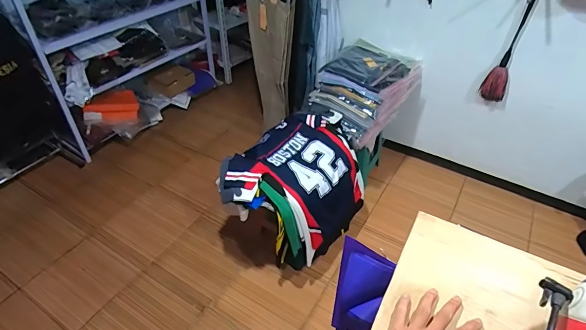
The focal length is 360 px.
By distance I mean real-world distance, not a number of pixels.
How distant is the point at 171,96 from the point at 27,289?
1410mm

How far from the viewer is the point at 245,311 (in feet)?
5.284

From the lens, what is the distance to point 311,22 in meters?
1.941

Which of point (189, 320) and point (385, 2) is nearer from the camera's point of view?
point (189, 320)

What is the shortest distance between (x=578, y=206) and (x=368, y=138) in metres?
1.220

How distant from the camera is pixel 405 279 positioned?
1.871 ft

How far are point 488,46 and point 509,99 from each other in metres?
0.297

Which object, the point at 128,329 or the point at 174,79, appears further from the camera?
the point at 174,79

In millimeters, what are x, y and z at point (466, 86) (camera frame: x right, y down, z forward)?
(914, -416, 1911)

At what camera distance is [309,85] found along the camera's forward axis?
84.96 inches

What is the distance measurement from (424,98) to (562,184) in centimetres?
85.1

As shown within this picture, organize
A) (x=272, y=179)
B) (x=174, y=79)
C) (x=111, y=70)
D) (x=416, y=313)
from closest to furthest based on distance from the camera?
(x=416, y=313), (x=272, y=179), (x=111, y=70), (x=174, y=79)

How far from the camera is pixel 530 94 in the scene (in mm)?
1798

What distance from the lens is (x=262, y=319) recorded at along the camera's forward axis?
160.6 cm

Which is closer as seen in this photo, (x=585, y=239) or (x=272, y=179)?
(x=272, y=179)

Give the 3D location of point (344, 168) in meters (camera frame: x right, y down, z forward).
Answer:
(0.229, 0.015, 1.607)

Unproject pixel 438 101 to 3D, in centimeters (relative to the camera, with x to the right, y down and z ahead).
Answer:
(81.4, -35.6, 203.3)

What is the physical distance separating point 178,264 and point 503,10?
1.928 metres

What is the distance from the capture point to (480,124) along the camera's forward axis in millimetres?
1967

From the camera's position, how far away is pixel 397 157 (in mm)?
2326

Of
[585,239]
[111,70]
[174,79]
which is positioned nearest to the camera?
[585,239]

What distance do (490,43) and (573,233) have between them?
42.72 inches

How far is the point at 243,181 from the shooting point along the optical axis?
1.439 meters
